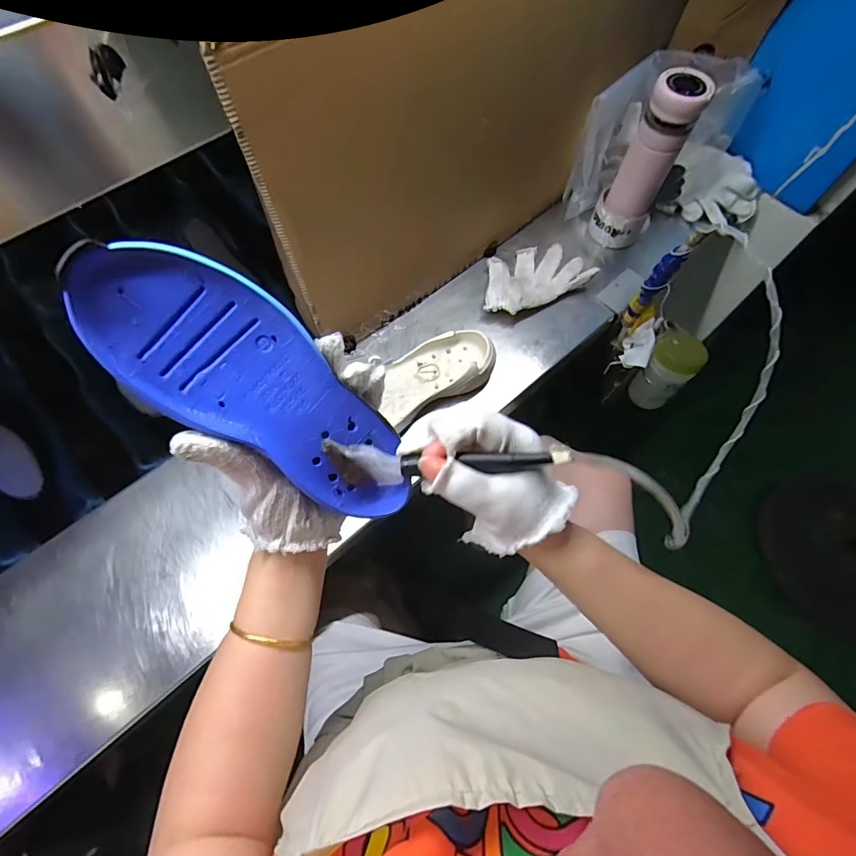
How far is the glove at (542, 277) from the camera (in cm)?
69.2
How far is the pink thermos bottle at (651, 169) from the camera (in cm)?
64.7
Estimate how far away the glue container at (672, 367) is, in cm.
76.0
